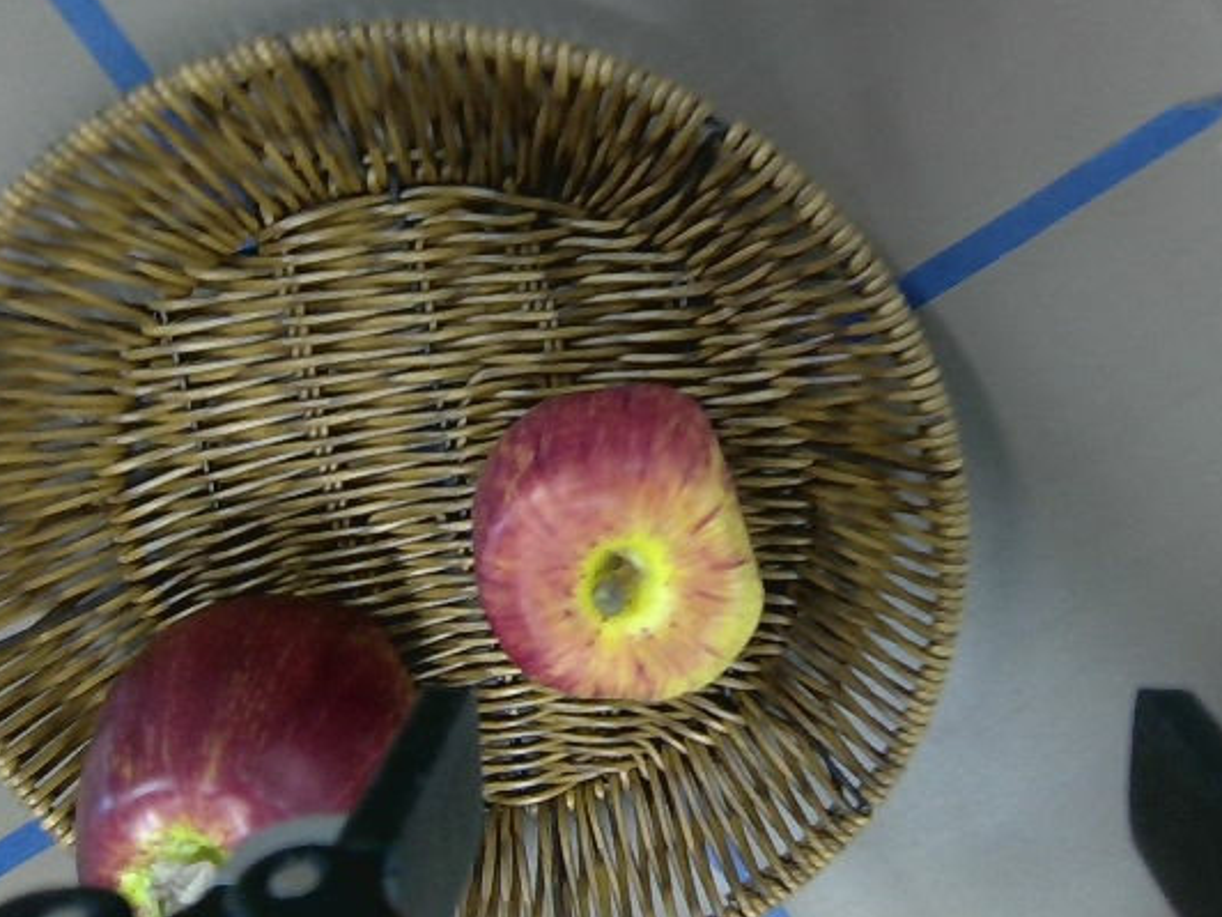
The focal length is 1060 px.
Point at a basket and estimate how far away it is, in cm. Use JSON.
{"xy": [260, 316], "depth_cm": 25.8}
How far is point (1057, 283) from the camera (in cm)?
27.4
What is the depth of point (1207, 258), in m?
0.276
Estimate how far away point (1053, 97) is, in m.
0.263
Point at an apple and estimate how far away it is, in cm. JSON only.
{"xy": [619, 568], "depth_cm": 21.3}
